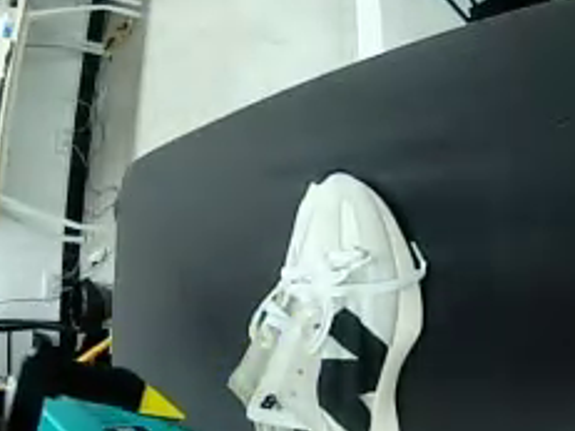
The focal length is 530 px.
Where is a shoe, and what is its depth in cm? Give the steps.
Position in the image: (324, 357)
Endpoints: (246, 342), (401, 366)
Apparent size = sqrt((401 - 246)^2 + (366 - 342)^2) = 157 px
Actual size ≈ 12.2 cm
Depth = focal length * actual size / apparent size = 530 * 12.2 / 157 = 41.2 cm
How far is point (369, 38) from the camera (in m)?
1.348
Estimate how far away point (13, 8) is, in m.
2.716
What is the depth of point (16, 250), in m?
3.192
